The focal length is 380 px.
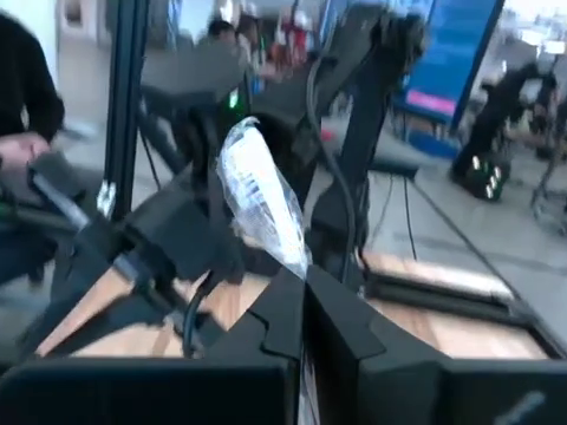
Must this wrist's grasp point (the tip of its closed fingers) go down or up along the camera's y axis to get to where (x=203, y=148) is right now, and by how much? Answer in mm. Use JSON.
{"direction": "up", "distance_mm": 62}

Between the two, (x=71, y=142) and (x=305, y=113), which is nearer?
(x=305, y=113)

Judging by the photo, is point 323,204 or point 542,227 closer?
point 323,204

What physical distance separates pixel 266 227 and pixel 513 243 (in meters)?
4.16

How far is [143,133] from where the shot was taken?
553 millimetres

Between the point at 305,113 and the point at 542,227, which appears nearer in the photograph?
the point at 305,113

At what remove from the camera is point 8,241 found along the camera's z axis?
1.03 meters

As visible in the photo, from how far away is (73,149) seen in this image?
1354 mm

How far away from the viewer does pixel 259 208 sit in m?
0.11

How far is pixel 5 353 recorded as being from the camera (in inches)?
15.02

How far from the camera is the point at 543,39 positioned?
4513 millimetres

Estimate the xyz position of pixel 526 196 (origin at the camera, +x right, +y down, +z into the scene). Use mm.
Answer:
(3175, -209, 5150)

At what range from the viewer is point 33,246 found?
105.8 centimetres

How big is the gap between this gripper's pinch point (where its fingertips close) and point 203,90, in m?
0.16

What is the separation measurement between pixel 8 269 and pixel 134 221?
3.430 feet

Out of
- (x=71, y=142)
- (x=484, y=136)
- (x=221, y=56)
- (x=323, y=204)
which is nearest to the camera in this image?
(x=221, y=56)

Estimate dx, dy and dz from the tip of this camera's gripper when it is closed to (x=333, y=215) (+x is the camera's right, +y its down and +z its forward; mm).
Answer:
(70, -14, 475)

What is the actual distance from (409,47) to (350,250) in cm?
30.0

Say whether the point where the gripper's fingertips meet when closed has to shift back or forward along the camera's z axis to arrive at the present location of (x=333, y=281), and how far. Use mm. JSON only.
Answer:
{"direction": "back", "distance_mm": 19}

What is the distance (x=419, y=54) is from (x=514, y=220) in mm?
4510

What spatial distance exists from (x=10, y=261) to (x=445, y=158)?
576.3 cm

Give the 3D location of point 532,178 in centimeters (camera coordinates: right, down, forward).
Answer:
(305.3, -41.4, 483.6)

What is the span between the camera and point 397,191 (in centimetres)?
420.4

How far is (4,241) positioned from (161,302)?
104.3cm

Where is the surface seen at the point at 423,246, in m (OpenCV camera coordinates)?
(1.115, 0.269, 3.116)

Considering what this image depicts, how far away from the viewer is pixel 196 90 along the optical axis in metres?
0.23

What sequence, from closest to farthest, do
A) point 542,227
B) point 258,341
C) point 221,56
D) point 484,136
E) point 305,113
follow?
point 258,341 < point 221,56 < point 305,113 < point 542,227 < point 484,136
